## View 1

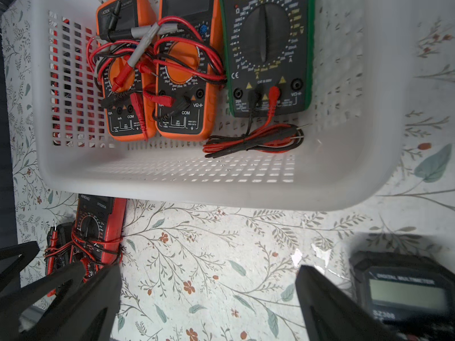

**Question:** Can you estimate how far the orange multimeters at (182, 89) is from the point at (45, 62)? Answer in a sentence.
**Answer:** The actual distance between the point at (45, 62) and the orange multimeters at (182, 89) is close to 19.4cm.

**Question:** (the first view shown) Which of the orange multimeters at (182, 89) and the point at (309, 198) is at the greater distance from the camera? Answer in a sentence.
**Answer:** Of the orange multimeters at (182, 89) and the point at (309, 198), the one farther from the camera is the orange multimeters at (182, 89).

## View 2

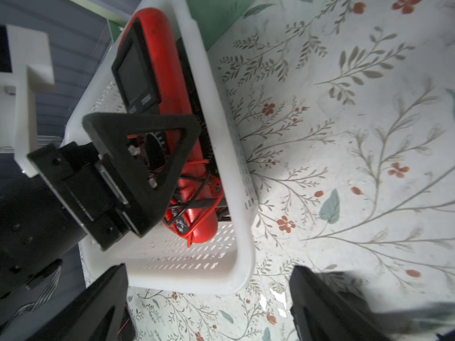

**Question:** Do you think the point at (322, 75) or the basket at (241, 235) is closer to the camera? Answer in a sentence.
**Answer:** Out of the point at (322, 75) and the basket at (241, 235), closest to the camera is the basket at (241, 235).

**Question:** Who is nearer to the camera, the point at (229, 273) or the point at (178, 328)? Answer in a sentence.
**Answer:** Of the point at (229, 273) and the point at (178, 328), the one in front from the camera's view is the point at (229, 273).

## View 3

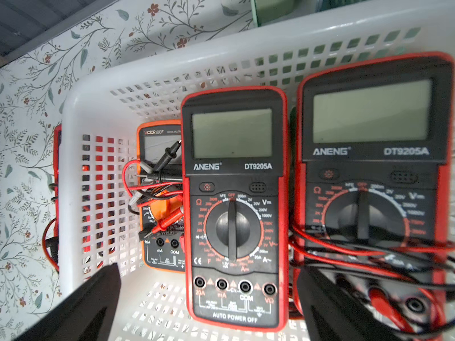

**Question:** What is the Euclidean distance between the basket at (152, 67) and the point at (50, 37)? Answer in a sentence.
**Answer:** Measured point to point, the basket at (152, 67) and the point at (50, 37) are 36.3cm apart.

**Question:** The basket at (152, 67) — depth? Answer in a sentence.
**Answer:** The estimated depth of the basket at (152, 67) from the camera is 16.4cm.

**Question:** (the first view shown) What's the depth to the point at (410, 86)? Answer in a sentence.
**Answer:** Relative to the camera, the point at (410, 86) sits at a depth of 18.9cm.

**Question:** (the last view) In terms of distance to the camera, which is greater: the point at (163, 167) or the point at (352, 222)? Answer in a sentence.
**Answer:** Of the pair the point at (163, 167) and the point at (352, 222), the one farther out is the point at (163, 167).

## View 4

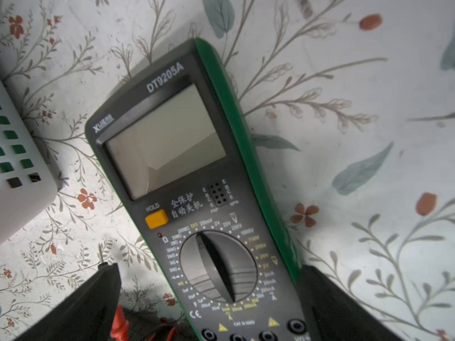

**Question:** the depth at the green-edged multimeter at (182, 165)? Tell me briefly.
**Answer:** The scene depth at the green-edged multimeter at (182, 165) is 9.7cm.

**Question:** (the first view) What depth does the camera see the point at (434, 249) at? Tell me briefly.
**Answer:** The scene depth at the point at (434, 249) is 19.1cm.

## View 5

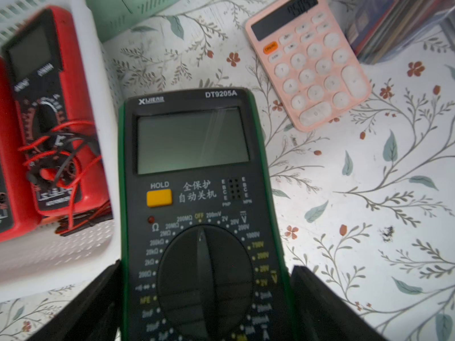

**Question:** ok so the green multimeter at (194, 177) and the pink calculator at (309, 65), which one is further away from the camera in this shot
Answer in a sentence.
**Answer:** Ranking the green multimeter at (194, 177) and the pink calculator at (309, 65) by depth, the farther comes out as the pink calculator.

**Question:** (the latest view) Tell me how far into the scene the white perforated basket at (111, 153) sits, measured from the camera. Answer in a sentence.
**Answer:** The range from the camera to the white perforated basket at (111, 153) is 14.5cm.

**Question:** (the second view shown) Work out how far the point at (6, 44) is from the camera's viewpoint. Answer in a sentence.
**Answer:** The distance between the lens and the point at (6, 44) is 11.4cm.

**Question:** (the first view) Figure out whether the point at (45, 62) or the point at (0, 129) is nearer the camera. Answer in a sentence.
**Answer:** Of the point at (0, 129) and the point at (45, 62), nearest the camera position is the point at (45, 62).

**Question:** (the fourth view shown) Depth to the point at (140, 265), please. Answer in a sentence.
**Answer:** The distance between the lens and the point at (140, 265) is 16.0cm.

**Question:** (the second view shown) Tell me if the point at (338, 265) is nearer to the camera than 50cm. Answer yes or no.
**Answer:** Yes.

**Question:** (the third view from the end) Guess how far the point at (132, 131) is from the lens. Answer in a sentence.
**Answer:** The distance between the lens and the point at (132, 131) is 25.7cm.

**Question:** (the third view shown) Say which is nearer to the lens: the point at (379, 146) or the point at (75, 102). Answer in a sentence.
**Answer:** Of the point at (379, 146) and the point at (75, 102), nearest the camera position is the point at (379, 146).

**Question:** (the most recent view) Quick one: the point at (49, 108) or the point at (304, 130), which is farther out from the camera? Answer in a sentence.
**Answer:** Between the point at (304, 130) and the point at (49, 108), the object deeper in the scene is the point at (304, 130).

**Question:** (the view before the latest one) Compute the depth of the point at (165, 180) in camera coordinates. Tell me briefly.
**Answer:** The point at (165, 180) sits 10.1cm from the camera.

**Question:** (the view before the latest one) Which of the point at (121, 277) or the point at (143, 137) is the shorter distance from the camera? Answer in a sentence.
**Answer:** Of the point at (121, 277) and the point at (143, 137), the camera is closer to the point at (143, 137).

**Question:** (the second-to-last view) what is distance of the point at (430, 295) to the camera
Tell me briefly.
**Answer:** From the lens, the point at (430, 295) is about 12.1cm away.

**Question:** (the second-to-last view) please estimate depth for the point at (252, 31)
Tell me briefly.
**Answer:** The point at (252, 31) sits 10.1cm from the camera.

